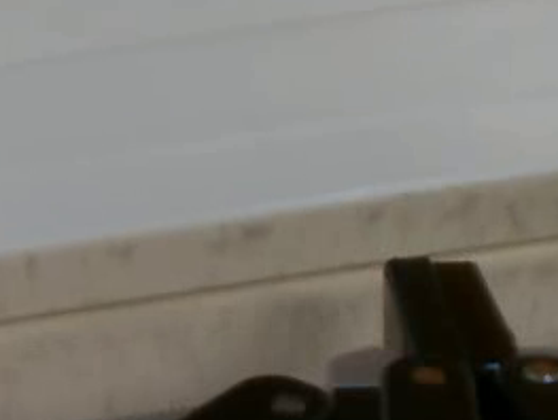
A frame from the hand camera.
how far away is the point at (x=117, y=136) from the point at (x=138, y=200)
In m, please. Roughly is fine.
Around 0.02 metres.
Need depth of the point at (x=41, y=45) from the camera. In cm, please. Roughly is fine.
Around 27 centimetres.
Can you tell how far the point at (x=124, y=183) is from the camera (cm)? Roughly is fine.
Around 23 centimetres.
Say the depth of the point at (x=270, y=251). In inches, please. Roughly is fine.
Around 9 inches.
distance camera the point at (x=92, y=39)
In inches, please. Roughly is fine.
Around 10 inches.
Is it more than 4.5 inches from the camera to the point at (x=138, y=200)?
Yes.
